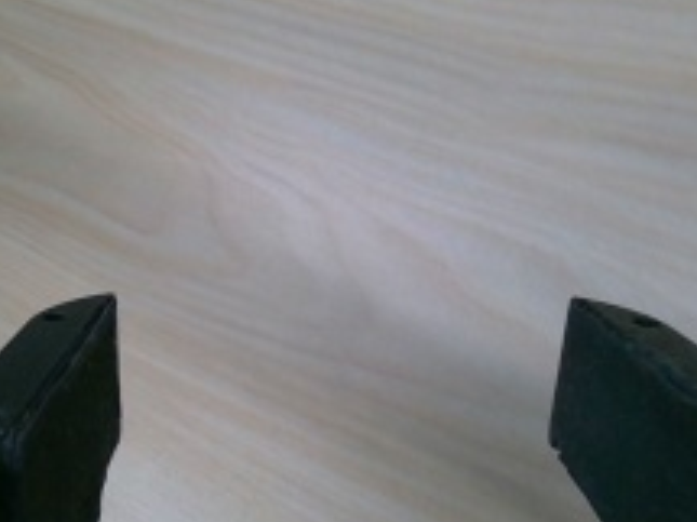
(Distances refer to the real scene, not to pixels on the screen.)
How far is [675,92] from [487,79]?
44 millimetres

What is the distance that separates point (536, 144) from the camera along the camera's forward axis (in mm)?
181

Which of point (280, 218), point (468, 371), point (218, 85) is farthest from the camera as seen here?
point (218, 85)

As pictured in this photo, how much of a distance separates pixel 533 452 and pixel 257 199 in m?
0.096

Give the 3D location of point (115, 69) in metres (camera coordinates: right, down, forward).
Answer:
(-0.077, -0.063, 0.228)

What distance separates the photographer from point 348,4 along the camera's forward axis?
0.699 feet

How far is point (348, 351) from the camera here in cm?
17.2

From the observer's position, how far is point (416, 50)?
0.658ft

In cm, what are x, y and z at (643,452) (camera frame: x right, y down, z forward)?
(3.1, 2.0, 7.7)

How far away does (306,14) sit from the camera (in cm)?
21.6

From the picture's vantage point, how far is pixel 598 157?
0.176 metres

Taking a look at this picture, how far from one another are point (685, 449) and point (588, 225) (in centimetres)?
10.5

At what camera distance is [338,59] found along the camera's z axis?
0.206 m

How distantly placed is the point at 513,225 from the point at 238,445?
8.5 cm

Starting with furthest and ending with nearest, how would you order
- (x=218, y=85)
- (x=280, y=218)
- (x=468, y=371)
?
(x=218, y=85) → (x=280, y=218) → (x=468, y=371)

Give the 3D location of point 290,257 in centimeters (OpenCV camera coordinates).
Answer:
(-1.6, -0.1, 18.6)

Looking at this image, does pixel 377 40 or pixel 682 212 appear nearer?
pixel 682 212

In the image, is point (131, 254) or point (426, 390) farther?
point (131, 254)

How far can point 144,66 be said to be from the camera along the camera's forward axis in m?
0.225

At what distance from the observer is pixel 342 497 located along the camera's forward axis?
15.9cm

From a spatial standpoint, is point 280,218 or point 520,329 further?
point 280,218

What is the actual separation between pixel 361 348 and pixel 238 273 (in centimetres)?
4.0

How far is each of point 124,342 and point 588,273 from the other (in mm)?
119
